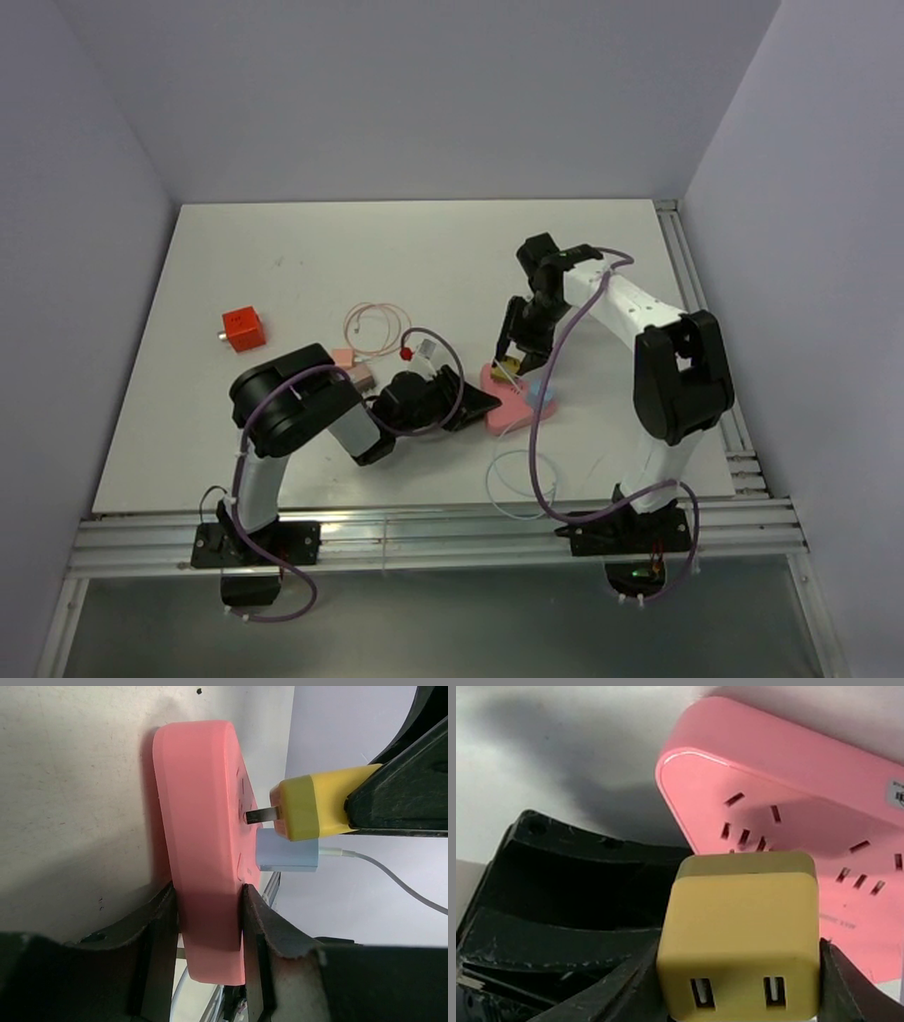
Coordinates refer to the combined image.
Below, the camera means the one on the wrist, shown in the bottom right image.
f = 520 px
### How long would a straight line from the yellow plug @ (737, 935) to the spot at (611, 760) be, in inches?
My estimate is 5.0 inches.

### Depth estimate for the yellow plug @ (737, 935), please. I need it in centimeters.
Somewhere near 12.8 centimeters.

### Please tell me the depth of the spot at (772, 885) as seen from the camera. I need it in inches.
It's 5.4 inches away.

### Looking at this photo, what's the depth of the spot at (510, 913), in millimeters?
222 millimeters, roughly.

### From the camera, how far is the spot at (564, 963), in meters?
It's roughly 0.197 meters from the lens.

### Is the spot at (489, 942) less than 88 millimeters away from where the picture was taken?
nope

